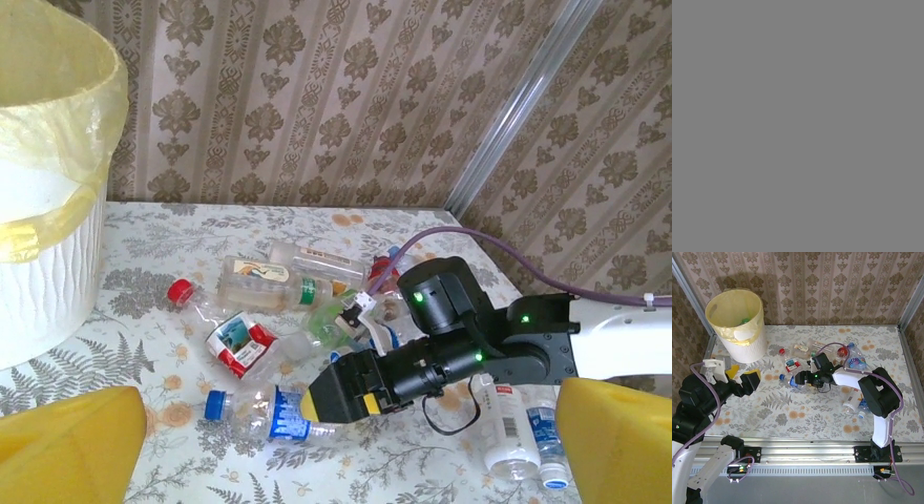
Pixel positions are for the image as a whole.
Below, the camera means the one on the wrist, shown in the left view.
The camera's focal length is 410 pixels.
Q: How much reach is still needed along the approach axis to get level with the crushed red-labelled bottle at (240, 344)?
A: roughly 13 inches
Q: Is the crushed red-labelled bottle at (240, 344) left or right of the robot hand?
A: left
